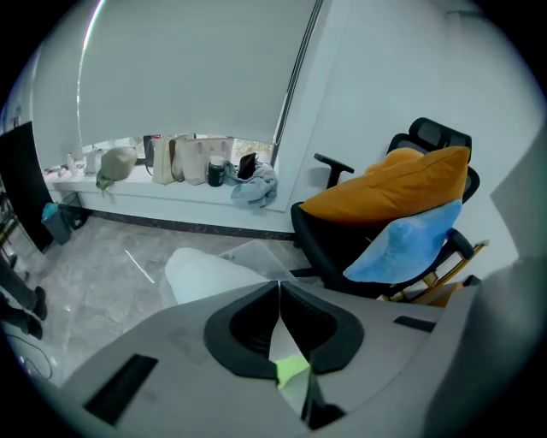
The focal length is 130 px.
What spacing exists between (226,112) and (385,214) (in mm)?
875

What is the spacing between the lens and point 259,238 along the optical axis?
0.937m

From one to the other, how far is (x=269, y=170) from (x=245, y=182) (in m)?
0.146

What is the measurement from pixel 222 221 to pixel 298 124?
27.63 inches

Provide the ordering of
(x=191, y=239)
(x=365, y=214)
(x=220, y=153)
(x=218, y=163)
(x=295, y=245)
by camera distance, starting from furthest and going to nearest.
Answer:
(x=295, y=245) > (x=191, y=239) > (x=220, y=153) > (x=218, y=163) > (x=365, y=214)

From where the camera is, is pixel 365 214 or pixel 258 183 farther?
pixel 258 183

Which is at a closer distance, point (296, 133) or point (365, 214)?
point (365, 214)

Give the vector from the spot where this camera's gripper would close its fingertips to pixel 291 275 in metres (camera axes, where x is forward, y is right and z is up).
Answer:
(0.359, 0.048, -0.165)

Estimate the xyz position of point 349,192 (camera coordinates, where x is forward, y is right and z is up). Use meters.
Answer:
(0.338, 0.210, 0.074)

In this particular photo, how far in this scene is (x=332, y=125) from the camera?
0.511m

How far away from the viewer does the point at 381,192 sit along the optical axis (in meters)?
0.255

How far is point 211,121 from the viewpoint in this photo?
60.0 centimetres

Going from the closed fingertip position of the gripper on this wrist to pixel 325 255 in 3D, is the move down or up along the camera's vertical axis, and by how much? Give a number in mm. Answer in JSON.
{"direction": "down", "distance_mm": 67}

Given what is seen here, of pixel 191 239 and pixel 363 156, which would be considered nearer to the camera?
pixel 363 156

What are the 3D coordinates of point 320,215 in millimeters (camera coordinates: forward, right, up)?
(476, 165, 14)

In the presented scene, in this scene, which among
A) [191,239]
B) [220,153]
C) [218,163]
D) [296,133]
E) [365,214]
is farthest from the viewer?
[191,239]

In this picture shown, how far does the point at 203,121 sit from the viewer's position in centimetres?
59.1

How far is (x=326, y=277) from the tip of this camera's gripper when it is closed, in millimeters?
321

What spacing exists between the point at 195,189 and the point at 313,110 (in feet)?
2.326

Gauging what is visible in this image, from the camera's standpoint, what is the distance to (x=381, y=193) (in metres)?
0.257

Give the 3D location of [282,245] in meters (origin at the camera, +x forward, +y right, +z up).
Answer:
(0.950, 0.046, -0.203)

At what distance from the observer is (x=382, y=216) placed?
0.277m

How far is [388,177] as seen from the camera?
0.233 m

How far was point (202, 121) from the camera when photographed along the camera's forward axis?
59.1 cm

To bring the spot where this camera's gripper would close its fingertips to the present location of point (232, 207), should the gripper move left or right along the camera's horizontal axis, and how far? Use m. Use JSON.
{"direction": "left", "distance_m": 0.265}

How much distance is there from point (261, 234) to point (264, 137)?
650 mm

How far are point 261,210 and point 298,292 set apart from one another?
28.24 inches
